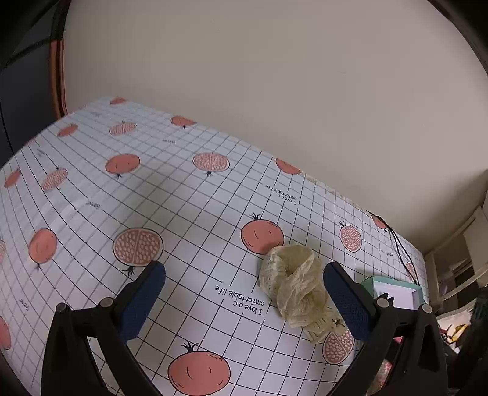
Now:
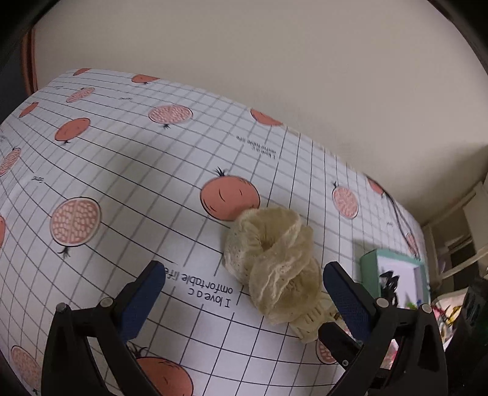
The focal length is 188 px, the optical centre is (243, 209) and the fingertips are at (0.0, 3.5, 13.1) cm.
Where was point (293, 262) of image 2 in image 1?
[308, 283]
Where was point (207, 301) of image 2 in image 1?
[246, 310]
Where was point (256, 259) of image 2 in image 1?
[283, 281]
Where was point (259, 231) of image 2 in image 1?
[284, 262]
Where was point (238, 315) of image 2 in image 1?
[267, 321]
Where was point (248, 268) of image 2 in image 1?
[276, 287]
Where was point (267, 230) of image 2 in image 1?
[289, 262]
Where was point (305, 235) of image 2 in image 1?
[317, 265]
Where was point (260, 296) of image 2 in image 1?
[285, 305]
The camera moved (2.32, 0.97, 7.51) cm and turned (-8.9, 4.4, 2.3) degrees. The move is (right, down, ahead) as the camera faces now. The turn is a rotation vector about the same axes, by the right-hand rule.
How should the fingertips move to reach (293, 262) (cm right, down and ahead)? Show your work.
Match in image 1: (308, 283)
Lens distortion: too large to triangulate
Estimated depth ≈ 14.9 cm
Right of the camera ≈ 4.3 cm
Down from the camera ≈ 4.5 cm
Offset = (right, down, depth) - fingertips = (4.3, 4.5, 14.9) - (0.0, 3.5, 13.1) = (4.3, 1.0, 1.8) cm
Would closing now pinch that exact spot? maybe
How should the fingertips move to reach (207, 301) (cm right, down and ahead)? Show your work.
Match in image 1: (246, 310)
Lens distortion: too large to triangulate
Estimated depth ≈ 15.1 cm
Right of the camera ≈ -3.2 cm
Down from the camera ≈ 8.2 cm
Offset = (right, down, depth) - fingertips = (-3.2, 8.2, 15.1) - (0.0, 3.5, 13.1) = (-3.2, 4.7, 2.0) cm
Would closing now pinch that exact spot? no
